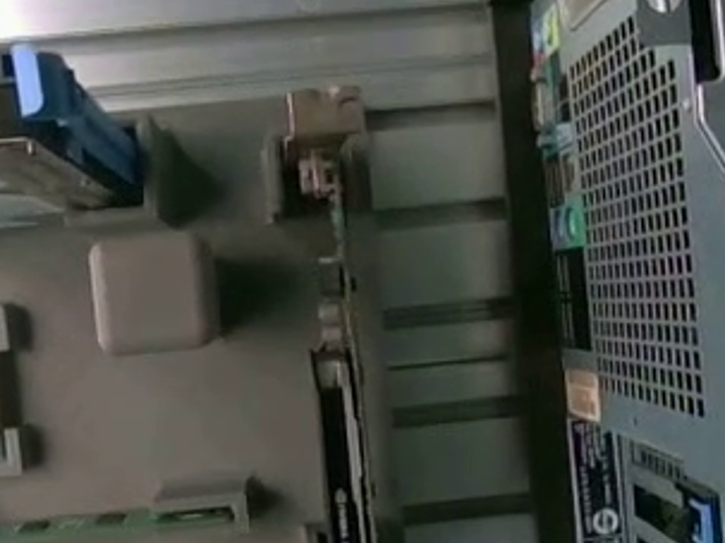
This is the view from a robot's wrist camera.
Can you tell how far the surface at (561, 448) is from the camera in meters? 0.366
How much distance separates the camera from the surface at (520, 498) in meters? 0.379
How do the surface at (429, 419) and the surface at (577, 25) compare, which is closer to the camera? surface at (577, 25)
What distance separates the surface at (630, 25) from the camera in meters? 0.273
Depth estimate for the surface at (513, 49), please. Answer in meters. 0.369
